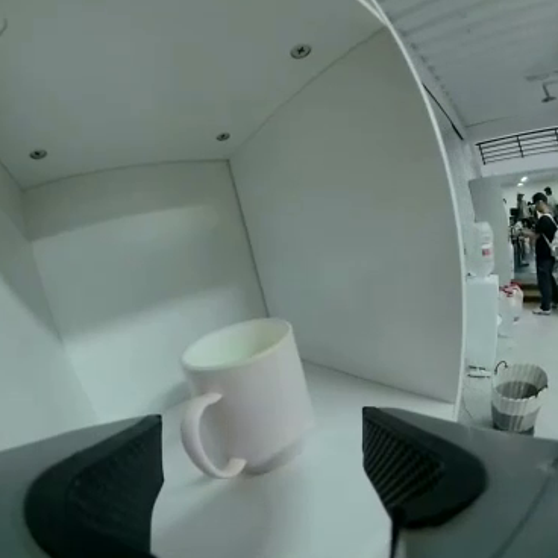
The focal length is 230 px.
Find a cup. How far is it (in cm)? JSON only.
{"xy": [247, 396], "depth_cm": 12.6}
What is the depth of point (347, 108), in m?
0.136
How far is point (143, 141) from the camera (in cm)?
18.6
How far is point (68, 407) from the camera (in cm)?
15.6
